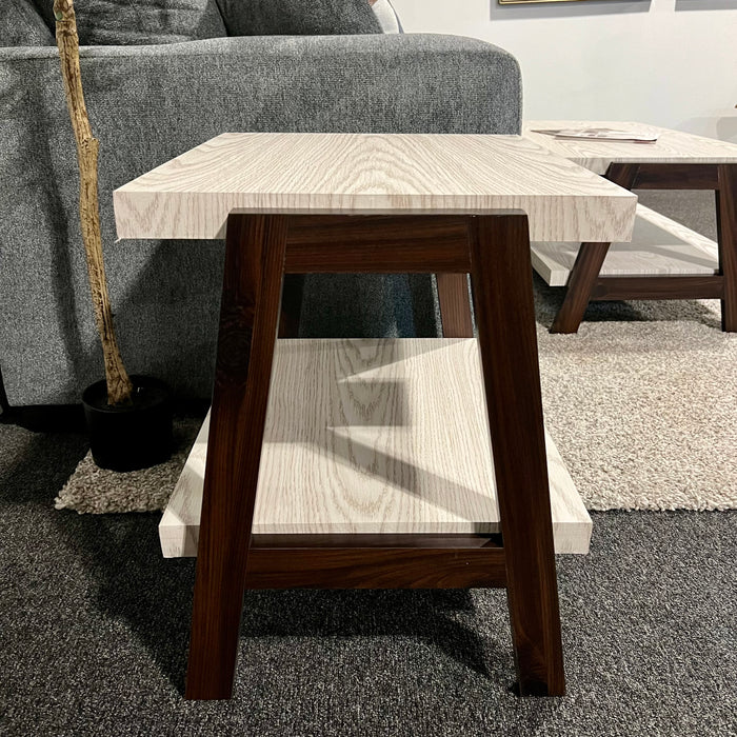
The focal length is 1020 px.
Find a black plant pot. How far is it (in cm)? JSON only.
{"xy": [130, 425], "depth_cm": 158.1}
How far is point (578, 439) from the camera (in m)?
1.743
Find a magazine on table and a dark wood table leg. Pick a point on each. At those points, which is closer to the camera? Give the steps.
Magazine on table: pixel (604, 135), depth ~ 236.6 cm
Dark wood table leg: pixel (233, 446), depth ~ 103.9 cm
Compare the depths: 103.9 < 236.6
Closer to the camera: dark wood table leg
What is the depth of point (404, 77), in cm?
151.9
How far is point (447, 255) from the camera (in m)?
0.980
